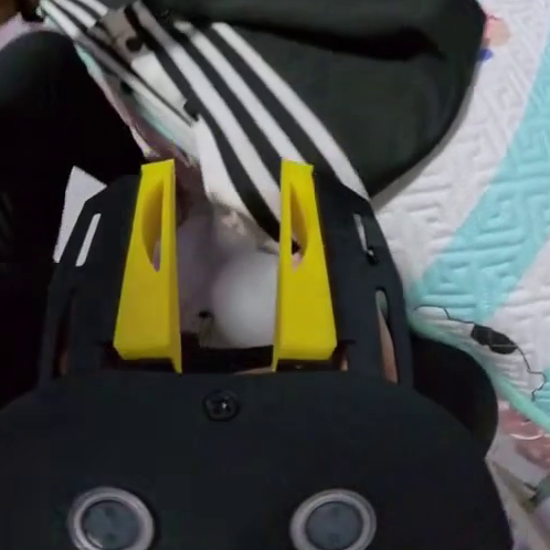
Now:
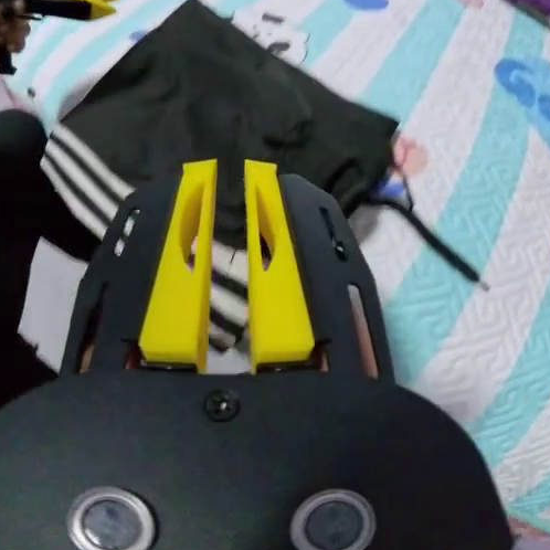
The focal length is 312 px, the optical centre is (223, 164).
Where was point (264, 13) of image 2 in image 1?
out of view
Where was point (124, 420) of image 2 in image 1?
on the gripper
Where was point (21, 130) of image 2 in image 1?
[47, 47]
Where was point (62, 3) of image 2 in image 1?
moved
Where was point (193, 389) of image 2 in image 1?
on the gripper
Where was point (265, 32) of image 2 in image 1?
out of view
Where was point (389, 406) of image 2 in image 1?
on the gripper
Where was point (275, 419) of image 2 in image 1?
on the gripper
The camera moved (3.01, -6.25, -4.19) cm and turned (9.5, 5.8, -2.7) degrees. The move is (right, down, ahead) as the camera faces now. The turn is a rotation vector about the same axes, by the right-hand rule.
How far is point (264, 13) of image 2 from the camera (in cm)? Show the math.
Same point in image 1: out of view, so can't triangulate
Estimated depth ≈ 42.0 cm
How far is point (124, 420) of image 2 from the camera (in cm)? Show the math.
Same point in image 1: it moves with the camera, so can't triangulate
Estimated depth ≈ 4.1 cm
